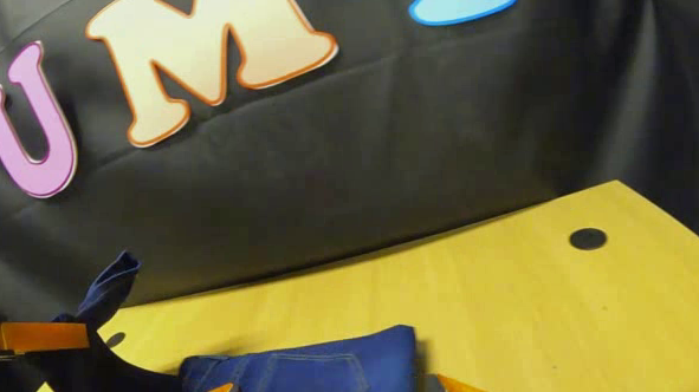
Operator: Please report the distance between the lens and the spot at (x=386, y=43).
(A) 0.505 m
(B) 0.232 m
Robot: A
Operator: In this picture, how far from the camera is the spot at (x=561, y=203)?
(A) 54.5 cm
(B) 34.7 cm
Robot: A
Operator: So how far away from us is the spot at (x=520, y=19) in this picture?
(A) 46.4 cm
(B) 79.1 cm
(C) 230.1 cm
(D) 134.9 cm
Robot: A
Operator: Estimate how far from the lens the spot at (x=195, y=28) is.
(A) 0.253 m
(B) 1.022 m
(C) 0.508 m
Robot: C
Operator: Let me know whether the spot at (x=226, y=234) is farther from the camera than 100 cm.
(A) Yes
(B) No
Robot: B
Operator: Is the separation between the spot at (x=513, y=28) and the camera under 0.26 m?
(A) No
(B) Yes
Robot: A
